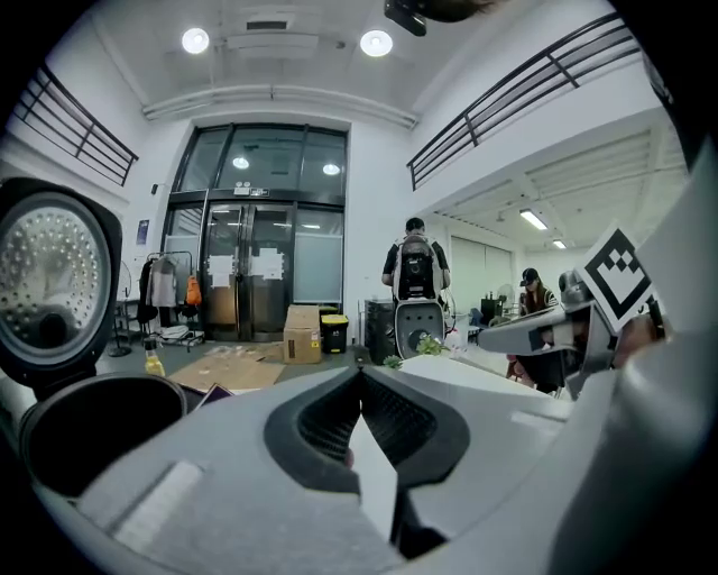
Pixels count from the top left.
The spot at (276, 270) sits 2.8 m from the camera.
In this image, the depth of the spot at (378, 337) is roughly 2.1 m.
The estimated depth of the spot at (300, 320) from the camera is 2.4 m.
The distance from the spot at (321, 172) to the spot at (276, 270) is 2.1 m.
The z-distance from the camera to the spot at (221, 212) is 2.4 m.
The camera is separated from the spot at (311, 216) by 2.9 m.
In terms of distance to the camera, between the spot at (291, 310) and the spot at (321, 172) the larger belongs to the spot at (321, 172).
